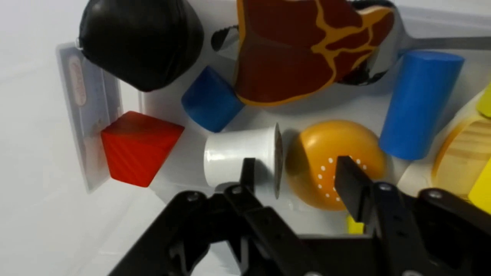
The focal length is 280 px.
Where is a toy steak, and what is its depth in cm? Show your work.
Position in the image: (283, 57)
Opposite edges: (238, 53), (373, 53)
Size in the image = 373 − 238 = 135 px
Real size ≈ 7.3 cm
Depth = focal length × real size / size in the image = 280 × 7.3 / 135 = 15.1 cm
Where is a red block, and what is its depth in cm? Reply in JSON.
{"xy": [140, 149], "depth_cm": 16.7}
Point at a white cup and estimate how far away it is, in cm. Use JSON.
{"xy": [226, 157], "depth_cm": 16.9}
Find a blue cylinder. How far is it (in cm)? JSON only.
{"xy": [419, 105], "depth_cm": 15.5}
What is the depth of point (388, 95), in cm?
18.3
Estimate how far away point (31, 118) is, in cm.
21.6
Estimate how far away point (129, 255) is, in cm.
8.7
